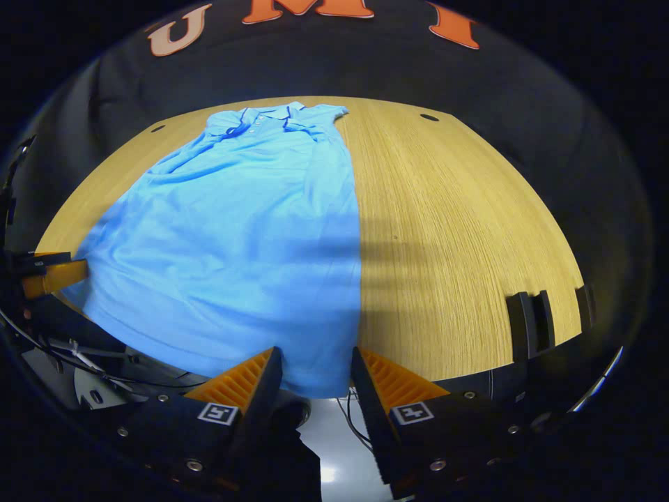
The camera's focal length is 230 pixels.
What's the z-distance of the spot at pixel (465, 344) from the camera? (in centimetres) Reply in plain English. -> Approximately 13.5 centimeters.
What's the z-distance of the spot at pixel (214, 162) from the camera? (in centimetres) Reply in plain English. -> Approximately 25.1 centimeters.
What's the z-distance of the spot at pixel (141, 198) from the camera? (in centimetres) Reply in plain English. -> Approximately 20.4 centimeters.
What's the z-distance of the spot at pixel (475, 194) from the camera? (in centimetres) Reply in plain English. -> Approximately 24.8 centimeters.
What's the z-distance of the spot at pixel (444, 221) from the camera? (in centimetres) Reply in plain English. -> Approximately 21.0 centimeters.
